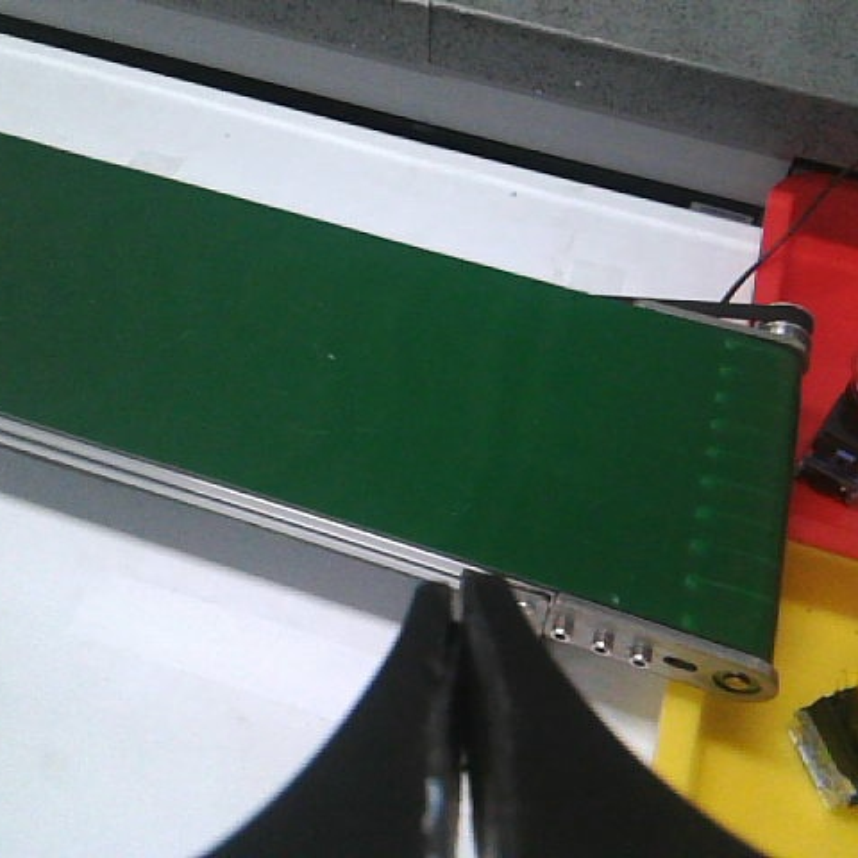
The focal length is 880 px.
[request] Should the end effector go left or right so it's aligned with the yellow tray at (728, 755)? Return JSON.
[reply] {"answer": "right"}
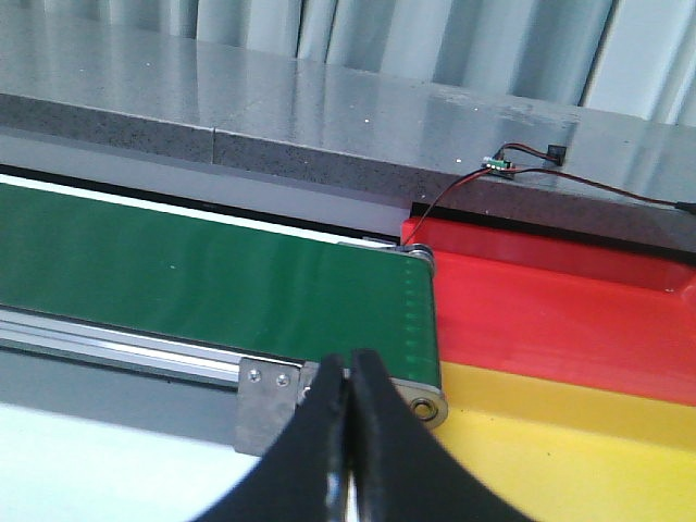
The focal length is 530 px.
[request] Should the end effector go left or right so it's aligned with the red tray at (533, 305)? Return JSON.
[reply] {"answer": "right"}
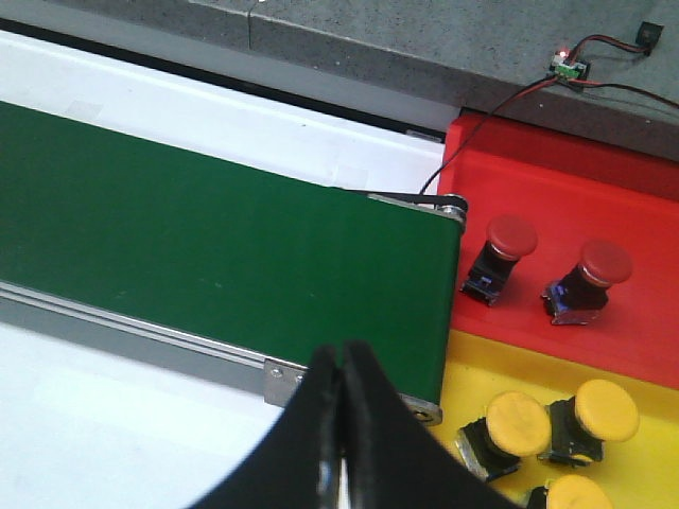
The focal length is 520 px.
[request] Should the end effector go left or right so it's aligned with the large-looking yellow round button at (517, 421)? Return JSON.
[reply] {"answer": "right"}
